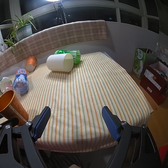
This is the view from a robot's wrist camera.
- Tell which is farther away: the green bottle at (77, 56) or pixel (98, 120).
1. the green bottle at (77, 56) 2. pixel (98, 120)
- 1. the green bottle at (77, 56)
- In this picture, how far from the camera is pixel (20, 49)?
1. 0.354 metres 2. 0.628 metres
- 1. 0.354 metres
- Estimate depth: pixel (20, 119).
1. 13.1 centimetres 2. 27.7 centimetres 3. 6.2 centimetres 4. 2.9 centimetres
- 1. 13.1 centimetres
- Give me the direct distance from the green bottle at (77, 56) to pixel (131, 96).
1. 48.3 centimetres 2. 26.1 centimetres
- 2. 26.1 centimetres
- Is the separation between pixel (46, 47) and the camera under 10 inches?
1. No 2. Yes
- 1. No
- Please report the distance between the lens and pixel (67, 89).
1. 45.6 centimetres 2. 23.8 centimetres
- 2. 23.8 centimetres
